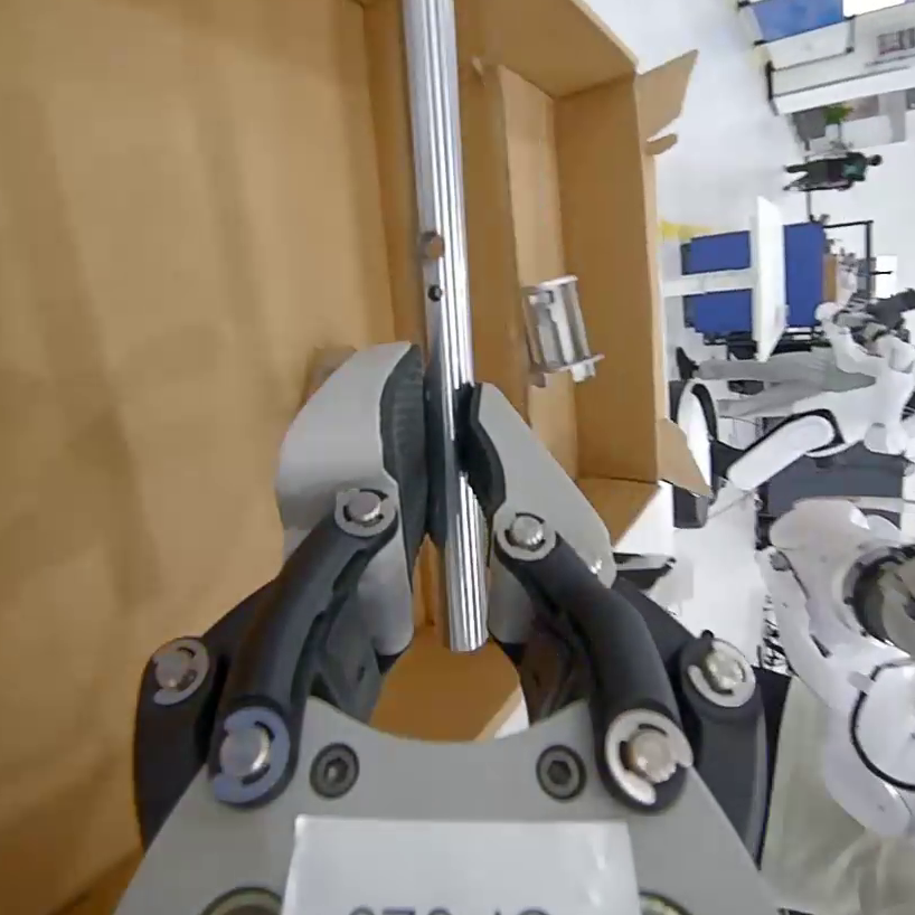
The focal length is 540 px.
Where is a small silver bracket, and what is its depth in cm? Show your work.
Location: (556, 333)
Edge pixels: (541, 282), (569, 374)
Span in the image = sqrt((569 - 541)^2 + (374 - 282)^2) = 96 px
True span: about 5.8 cm
Depth = focal length * true span / span in the image = 540 * 5.8 / 96 = 32.6 cm
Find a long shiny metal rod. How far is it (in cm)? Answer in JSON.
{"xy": [432, 133], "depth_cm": 12.1}
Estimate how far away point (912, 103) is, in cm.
511.0
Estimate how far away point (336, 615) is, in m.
0.078
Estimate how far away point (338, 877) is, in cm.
4.8
